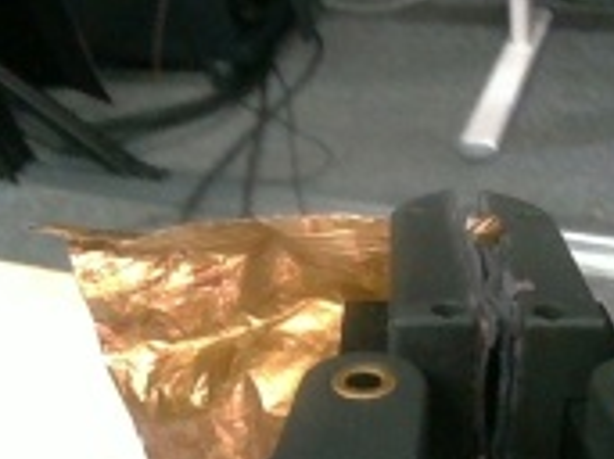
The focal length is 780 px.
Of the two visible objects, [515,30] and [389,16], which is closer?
[515,30]

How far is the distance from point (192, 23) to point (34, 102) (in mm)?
334

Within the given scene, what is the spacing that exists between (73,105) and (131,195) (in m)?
0.253

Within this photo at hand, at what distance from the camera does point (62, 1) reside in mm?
1427

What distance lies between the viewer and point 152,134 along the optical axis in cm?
167.2

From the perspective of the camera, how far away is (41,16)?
4.833ft

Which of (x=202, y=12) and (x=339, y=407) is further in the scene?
(x=202, y=12)

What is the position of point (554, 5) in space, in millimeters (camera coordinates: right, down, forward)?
(570, -515, 1736)

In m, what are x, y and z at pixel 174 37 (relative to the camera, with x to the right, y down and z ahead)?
(-0.255, -0.378, 1.563)

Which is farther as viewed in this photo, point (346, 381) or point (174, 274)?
point (174, 274)

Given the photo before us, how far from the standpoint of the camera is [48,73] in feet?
5.161

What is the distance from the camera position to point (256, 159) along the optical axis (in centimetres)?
155.1

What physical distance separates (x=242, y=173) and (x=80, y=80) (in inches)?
14.48

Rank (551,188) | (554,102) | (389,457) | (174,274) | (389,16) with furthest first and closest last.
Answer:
(389,16), (554,102), (551,188), (174,274), (389,457)

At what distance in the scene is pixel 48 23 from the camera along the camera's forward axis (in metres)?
1.476

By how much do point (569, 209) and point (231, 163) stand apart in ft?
2.159

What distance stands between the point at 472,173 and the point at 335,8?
72.4 centimetres

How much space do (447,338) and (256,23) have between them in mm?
1683

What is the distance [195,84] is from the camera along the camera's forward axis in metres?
1.749

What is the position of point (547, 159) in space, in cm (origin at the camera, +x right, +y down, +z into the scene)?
(43.6, -12.7, 137.3)

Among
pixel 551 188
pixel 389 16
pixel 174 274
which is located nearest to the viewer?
pixel 174 274

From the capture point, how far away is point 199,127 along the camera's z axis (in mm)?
1670

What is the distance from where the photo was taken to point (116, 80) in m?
1.715
